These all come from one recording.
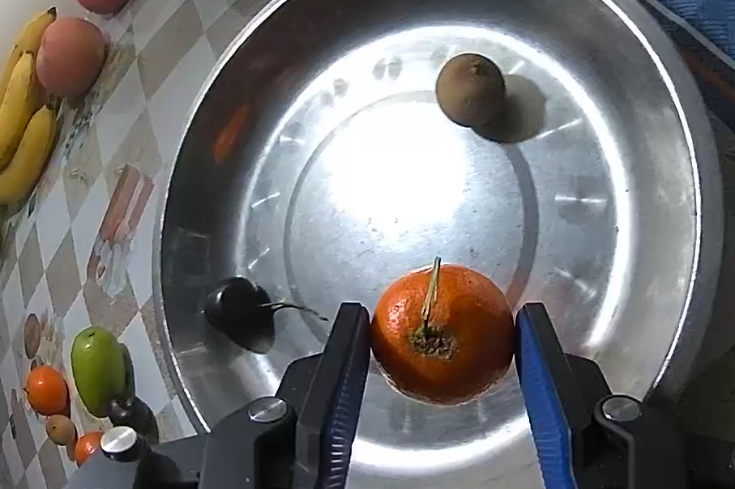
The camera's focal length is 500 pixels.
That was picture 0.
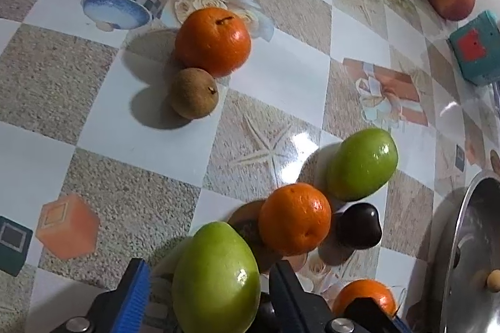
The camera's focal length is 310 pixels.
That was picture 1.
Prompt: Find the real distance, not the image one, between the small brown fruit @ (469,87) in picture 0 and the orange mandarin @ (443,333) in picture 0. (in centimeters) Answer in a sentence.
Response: The distance of the small brown fruit @ (469,87) in picture 0 from the orange mandarin @ (443,333) in picture 0 is about 9.0 centimeters.

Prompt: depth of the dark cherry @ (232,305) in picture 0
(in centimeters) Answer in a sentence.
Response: The distance between the lens and the dark cherry @ (232,305) in picture 0 is 20.2 centimeters.

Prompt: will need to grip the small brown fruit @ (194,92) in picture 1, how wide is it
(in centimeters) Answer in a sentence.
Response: The span of the small brown fruit @ (194,92) in picture 1 from edge to edge is 2.5 centimeters.

